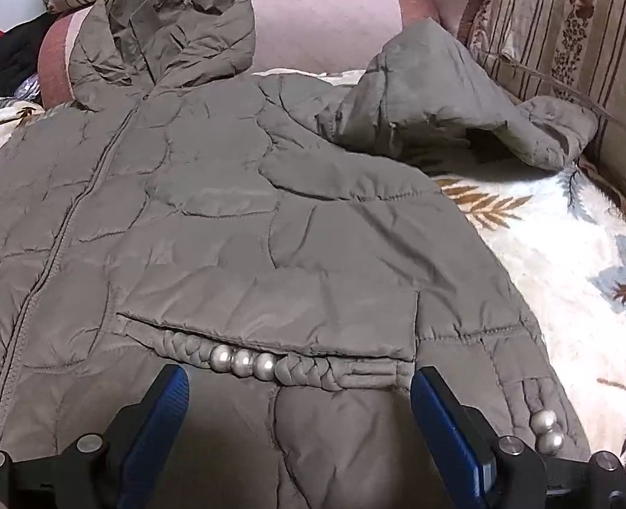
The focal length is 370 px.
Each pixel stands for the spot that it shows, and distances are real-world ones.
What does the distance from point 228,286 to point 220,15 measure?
19.72 inches

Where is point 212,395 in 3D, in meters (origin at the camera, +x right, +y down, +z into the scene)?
(-0.040, 0.056, 0.134)

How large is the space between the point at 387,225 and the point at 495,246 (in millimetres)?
103

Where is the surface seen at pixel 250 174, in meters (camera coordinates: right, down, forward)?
(-0.046, -0.059, 0.262)

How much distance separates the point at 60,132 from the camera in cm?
34.6

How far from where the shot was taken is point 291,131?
1.081 ft

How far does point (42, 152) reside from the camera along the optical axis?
31.1 cm

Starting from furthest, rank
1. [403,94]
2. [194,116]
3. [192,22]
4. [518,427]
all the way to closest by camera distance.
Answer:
1. [192,22]
2. [194,116]
3. [403,94]
4. [518,427]

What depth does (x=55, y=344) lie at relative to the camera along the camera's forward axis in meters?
0.146

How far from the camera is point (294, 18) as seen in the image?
53.4 cm

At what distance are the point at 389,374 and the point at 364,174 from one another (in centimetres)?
13.9

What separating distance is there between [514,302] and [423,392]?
3.19 inches

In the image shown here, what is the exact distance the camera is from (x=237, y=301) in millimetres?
167

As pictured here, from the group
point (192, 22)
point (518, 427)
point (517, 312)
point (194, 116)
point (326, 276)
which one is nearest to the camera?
point (518, 427)

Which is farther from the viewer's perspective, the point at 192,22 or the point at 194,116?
the point at 192,22

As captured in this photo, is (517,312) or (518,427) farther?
(517,312)

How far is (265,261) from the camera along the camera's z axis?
0.190 m

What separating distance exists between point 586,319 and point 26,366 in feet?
1.089

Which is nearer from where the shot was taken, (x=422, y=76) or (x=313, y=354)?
(x=313, y=354)

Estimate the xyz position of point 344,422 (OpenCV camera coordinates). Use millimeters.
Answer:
(12, 63, 126)

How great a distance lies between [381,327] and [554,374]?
8.3 cm

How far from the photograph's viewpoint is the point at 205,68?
16.75 inches

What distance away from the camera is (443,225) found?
188mm
